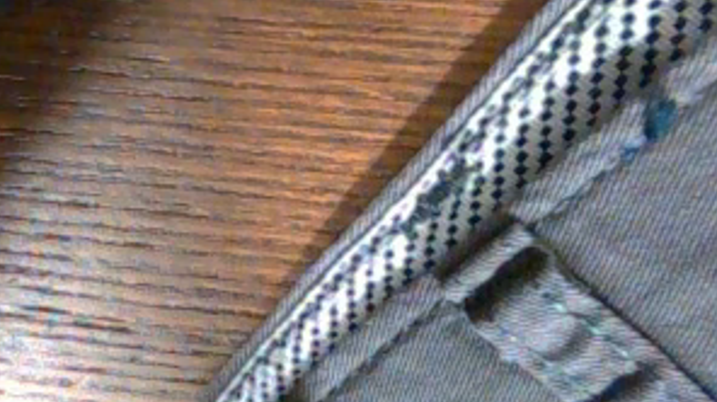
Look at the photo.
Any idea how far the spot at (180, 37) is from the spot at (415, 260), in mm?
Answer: About 33 mm
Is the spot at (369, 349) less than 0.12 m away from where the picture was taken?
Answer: Yes
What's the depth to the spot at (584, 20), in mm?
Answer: About 73 mm
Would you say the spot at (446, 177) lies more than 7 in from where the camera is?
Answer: No
